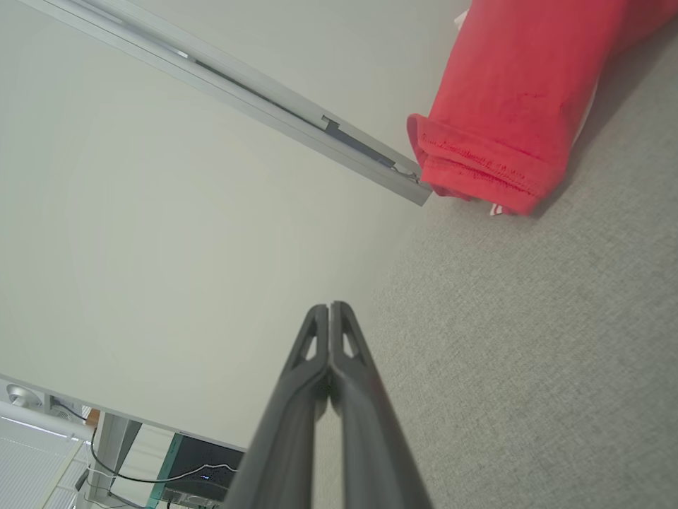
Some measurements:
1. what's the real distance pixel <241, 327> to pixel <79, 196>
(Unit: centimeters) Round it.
roughly 46 centimeters
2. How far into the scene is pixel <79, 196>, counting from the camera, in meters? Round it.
roughly 0.69 meters
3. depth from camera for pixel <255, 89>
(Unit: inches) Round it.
roughly 24 inches
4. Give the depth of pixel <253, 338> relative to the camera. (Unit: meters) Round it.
roughly 0.88 meters
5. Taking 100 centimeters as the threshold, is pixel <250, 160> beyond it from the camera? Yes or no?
no
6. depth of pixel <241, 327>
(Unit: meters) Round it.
roughly 0.86 meters
